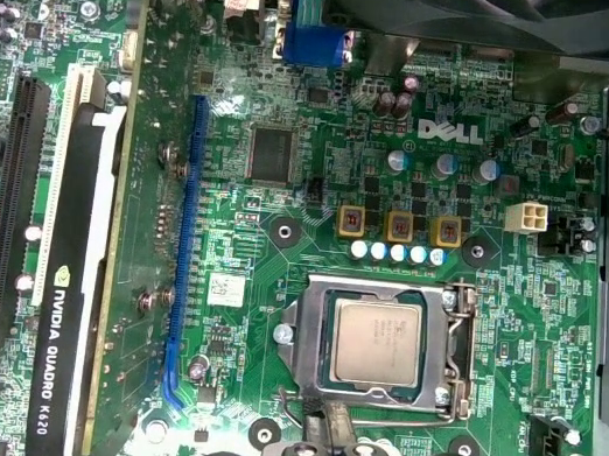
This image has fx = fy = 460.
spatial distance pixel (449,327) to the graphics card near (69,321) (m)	0.132
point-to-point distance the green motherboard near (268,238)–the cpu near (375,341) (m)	0.055
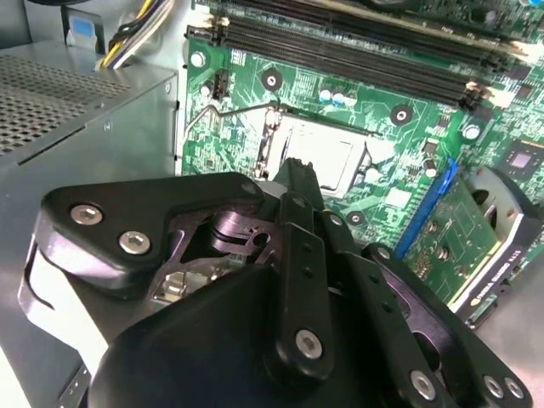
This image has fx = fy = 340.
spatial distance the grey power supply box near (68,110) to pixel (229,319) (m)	0.122
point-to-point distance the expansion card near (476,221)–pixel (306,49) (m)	0.119
